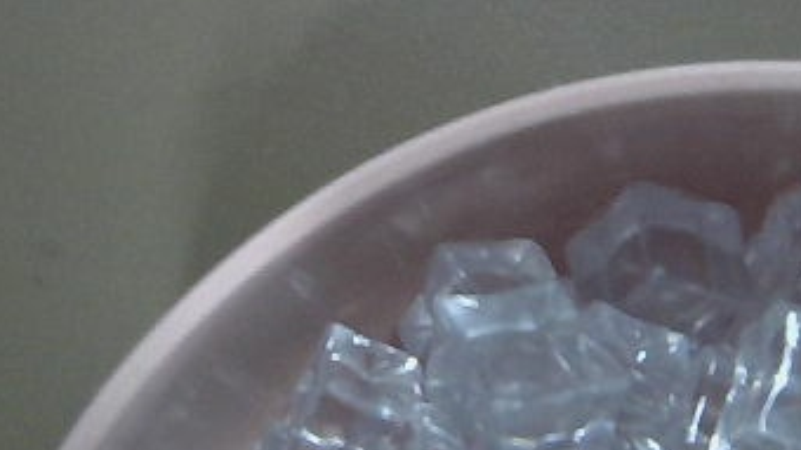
How wide must the gripper open to fit around the ice located at (660, 257)? Report lengths in mm.
28 millimeters.
What's the camera depth reading for the ice located at (660, 257)? Report lengths in mm.
182 millimeters.
